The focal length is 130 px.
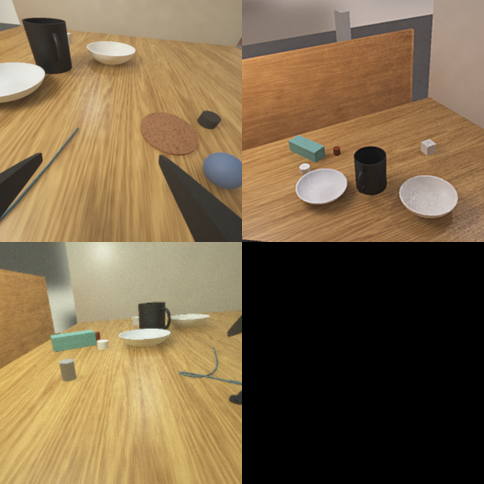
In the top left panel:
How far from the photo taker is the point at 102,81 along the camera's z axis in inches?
12.93

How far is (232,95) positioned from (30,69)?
48.3 cm

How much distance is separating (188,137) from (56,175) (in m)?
0.196

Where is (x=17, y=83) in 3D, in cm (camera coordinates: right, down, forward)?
(-22.2, -8.0, 27.7)

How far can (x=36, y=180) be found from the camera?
143mm

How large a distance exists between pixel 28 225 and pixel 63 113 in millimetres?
159

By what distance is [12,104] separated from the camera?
235 mm

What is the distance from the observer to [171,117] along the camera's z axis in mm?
247

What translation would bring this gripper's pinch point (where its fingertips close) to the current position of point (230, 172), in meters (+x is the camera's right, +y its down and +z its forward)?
(0.129, 0.020, 0.024)

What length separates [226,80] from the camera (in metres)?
0.404

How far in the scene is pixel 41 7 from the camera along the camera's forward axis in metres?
0.662

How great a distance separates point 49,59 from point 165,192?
352mm

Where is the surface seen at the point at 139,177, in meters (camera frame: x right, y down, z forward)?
(0.022, 0.068, 0.163)

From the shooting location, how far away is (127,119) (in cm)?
23.6

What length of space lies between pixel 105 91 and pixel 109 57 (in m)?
0.126

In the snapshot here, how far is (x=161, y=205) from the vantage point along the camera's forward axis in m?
0.143

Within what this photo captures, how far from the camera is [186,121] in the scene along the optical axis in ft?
0.822

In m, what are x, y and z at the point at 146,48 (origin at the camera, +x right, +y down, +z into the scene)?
(0.109, -0.313, 0.584)

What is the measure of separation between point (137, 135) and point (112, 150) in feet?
0.166
